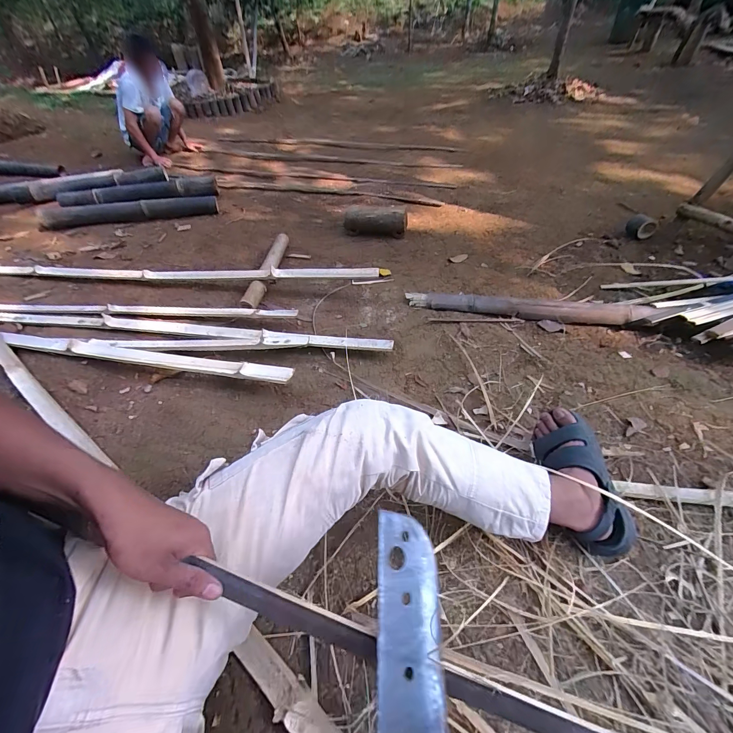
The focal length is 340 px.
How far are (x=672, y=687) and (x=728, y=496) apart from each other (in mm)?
382

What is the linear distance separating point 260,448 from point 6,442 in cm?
25.5

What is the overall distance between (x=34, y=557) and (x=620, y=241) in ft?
7.027

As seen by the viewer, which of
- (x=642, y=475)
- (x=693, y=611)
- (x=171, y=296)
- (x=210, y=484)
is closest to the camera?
(x=210, y=484)

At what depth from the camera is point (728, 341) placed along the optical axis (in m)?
0.947

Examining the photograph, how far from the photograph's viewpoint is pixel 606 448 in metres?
0.761

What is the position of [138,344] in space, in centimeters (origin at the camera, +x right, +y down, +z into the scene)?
(-68.9, -6.6, 102.7)

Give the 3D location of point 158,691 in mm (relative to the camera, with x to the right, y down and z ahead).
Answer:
(-191, 300, 313)

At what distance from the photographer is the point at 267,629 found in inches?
21.10

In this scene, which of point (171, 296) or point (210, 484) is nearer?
point (210, 484)

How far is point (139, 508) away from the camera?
311 mm

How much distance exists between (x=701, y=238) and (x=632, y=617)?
1.926 meters

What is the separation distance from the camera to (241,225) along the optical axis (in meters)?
1.873

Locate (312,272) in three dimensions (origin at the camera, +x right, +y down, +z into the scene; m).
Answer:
(-0.194, -0.339, 1.228)

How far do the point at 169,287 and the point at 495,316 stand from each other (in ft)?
4.091

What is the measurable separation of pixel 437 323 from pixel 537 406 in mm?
422

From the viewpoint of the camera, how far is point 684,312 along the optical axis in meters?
1.026

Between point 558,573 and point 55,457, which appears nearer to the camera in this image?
point 55,457

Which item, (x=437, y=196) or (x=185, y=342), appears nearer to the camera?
(x=185, y=342)

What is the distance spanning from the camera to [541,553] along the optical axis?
595 mm

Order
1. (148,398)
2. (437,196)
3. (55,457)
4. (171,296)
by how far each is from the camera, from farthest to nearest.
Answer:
1. (437,196)
2. (171,296)
3. (148,398)
4. (55,457)

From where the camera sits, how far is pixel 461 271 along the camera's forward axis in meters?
1.445

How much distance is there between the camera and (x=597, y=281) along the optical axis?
1331mm
